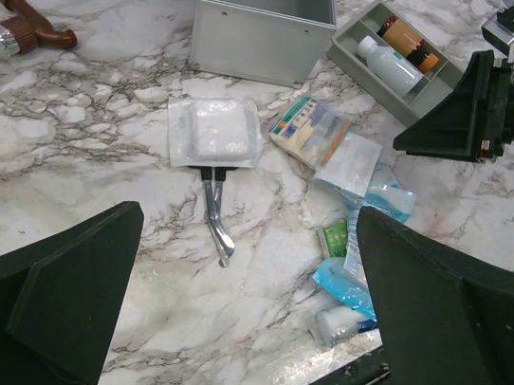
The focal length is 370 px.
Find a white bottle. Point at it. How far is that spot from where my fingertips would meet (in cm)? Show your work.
Where the fingertips would meet: pixel (245, 215), depth ≈ 14.9 cm
White bottle: pixel (393, 68), depth ≈ 52.6 cm
Forward = object depth - fingertip depth = 52.6 - 14.9 = 37.7 cm
Right of the fingertips ≈ 19.4 cm
Down from the fingertips ≈ -16.1 cm
Distance = √(forward² + right² + down²) = √(37.7² + 19.4² + (-16.1)²) = 45.4 cm
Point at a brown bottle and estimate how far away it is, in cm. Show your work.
Location: (396, 33)
Edge pixels: (385, 23), (434, 65)
Apparent span = √((434 - 385)² + (65 - 23)²) = 65 px
Physical span ≈ 9.8 cm
Distance = focal length · physical span / apparent span = 370 · 9.8 / 65 = 55.8 cm
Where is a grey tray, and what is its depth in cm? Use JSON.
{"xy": [439, 82], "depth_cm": 59.3}
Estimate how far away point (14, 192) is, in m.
0.37
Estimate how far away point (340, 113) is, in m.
0.52
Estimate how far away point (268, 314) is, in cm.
39.1
